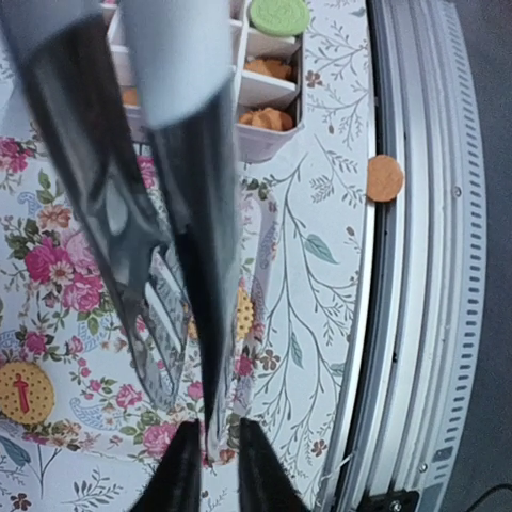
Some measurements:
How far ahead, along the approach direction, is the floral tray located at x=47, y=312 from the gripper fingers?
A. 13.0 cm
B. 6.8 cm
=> A.
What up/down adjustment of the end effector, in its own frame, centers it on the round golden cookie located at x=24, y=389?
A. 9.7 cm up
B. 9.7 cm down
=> B.
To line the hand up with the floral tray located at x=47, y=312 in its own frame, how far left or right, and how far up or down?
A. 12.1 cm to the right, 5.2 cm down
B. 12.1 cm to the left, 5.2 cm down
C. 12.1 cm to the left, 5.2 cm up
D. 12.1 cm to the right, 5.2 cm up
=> B.
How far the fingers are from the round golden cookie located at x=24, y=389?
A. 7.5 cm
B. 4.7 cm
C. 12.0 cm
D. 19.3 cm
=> D.
